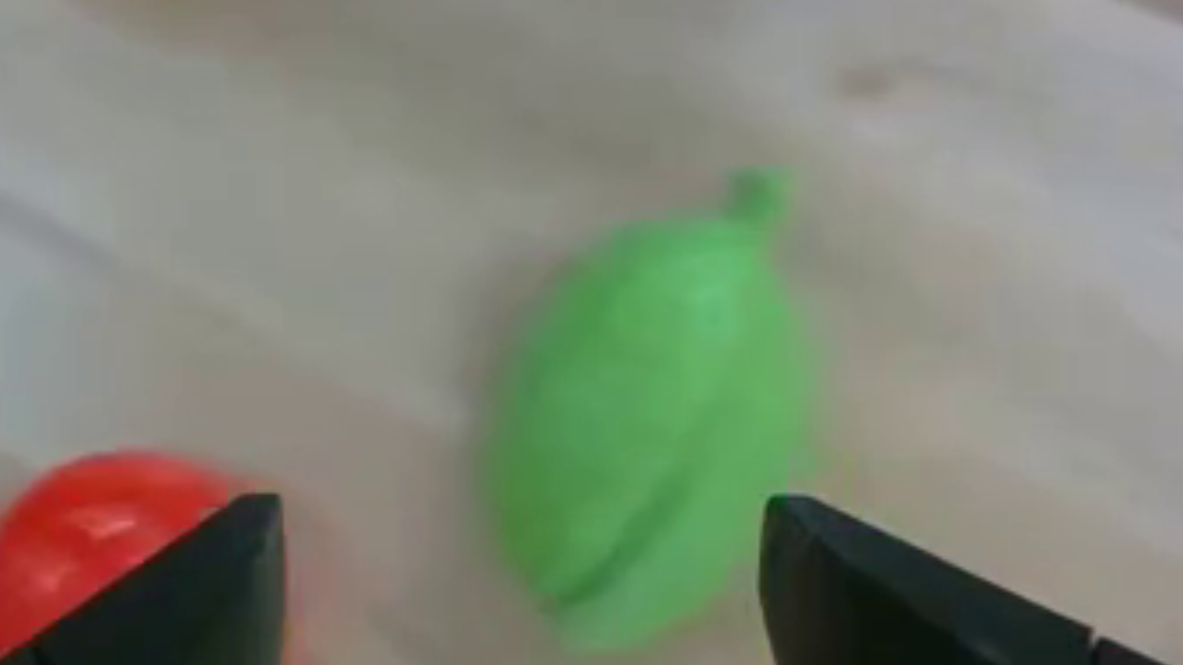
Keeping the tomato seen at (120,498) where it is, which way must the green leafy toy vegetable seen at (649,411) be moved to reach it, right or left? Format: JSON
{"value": "left"}

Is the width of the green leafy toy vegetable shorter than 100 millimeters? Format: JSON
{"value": true}

